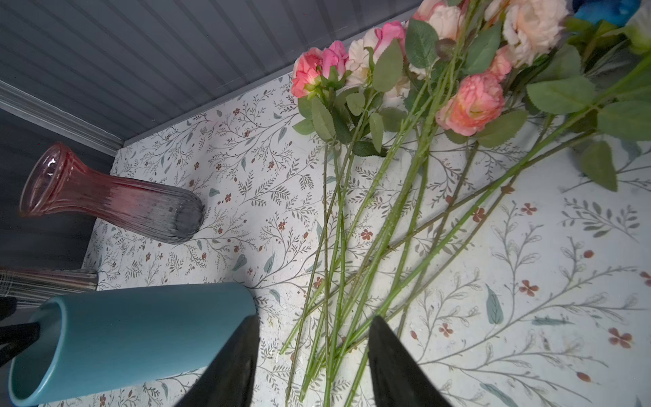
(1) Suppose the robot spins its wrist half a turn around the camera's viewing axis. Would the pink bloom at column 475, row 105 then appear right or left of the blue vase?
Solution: Left.
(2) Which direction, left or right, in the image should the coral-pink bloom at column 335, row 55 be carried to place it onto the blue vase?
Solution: Left.
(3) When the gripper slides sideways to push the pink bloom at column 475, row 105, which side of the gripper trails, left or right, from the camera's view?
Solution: Left.
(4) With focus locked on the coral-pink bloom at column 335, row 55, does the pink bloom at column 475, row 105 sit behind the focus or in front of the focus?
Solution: In front of the focus.
